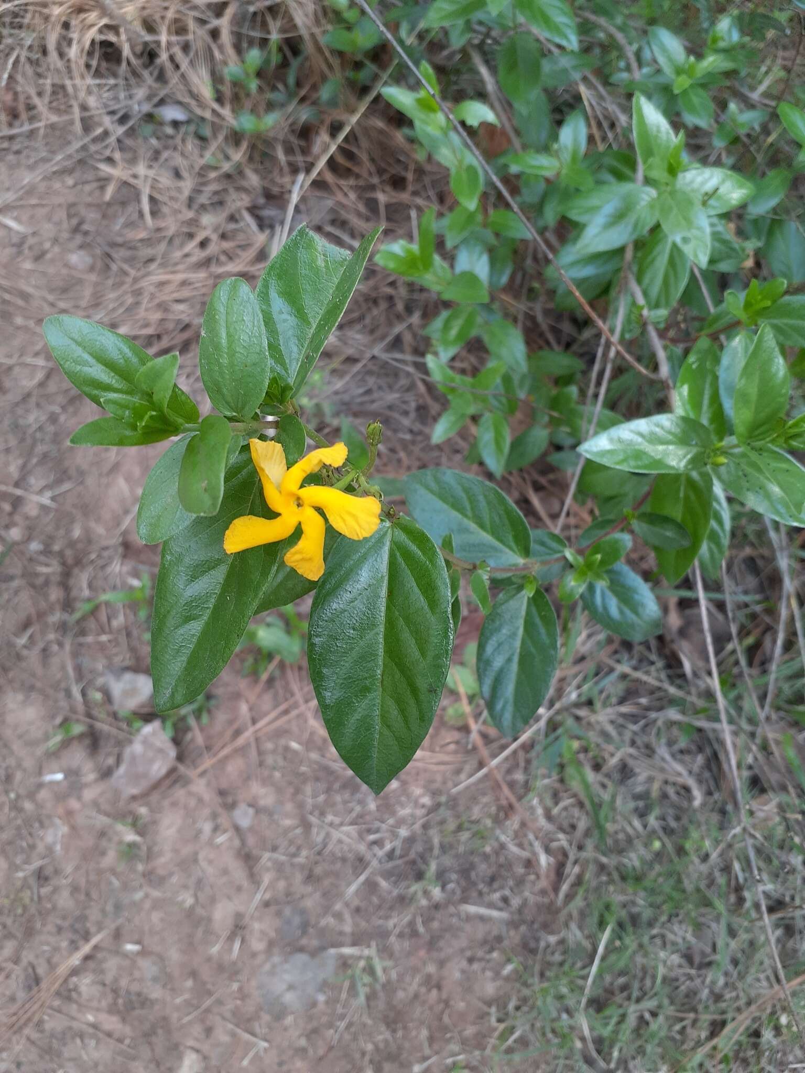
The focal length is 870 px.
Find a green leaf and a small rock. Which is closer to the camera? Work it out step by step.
Green leaf: at (381, 646), depth: about 25.9 cm
Small rock: at (294, 982), depth: about 50.3 cm
Compare the depths: 25.9 < 50.3
Closer to the camera: green leaf
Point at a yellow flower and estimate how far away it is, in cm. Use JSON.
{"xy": [301, 507], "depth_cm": 23.0}
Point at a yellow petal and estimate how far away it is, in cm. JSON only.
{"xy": [345, 511], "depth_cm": 23.0}
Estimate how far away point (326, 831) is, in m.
0.526
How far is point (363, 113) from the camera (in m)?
0.579
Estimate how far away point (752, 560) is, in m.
0.552
